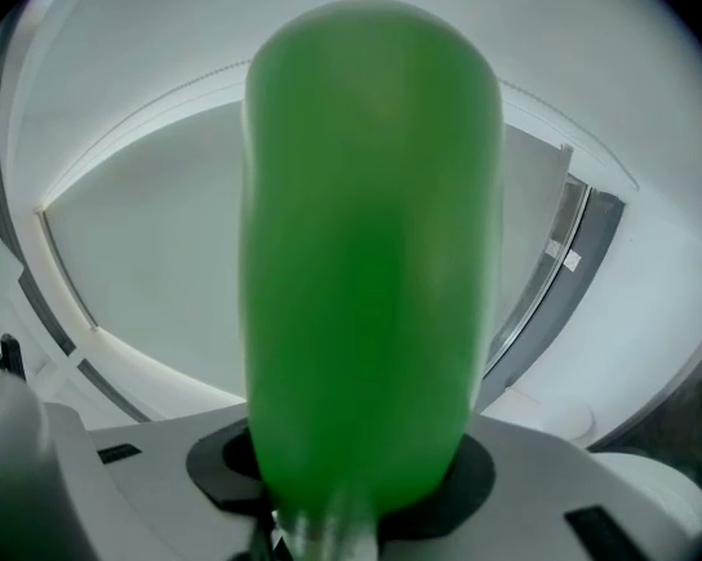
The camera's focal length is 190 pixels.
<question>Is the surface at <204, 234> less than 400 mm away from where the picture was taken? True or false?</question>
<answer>True</answer>
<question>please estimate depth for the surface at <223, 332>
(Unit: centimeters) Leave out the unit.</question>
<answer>38</answer>
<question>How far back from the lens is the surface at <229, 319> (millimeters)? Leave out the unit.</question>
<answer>354</answer>
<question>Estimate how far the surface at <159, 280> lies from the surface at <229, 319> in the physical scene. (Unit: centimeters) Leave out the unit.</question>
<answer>20</answer>
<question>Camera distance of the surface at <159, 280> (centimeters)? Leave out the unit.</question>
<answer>33</answer>
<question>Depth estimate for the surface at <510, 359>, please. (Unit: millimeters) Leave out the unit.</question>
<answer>484</answer>
